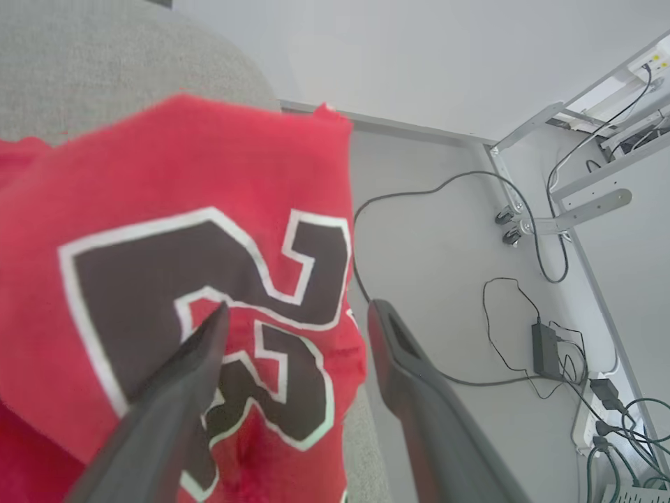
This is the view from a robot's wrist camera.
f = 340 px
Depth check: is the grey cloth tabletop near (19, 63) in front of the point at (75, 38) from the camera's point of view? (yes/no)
Yes
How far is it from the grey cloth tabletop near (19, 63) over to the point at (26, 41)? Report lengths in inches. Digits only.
0.9
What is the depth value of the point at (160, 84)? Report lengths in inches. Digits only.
9.2
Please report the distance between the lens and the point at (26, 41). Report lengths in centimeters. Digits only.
18.6
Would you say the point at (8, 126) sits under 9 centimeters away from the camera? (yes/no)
No
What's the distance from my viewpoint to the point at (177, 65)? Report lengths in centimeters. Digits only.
25.3
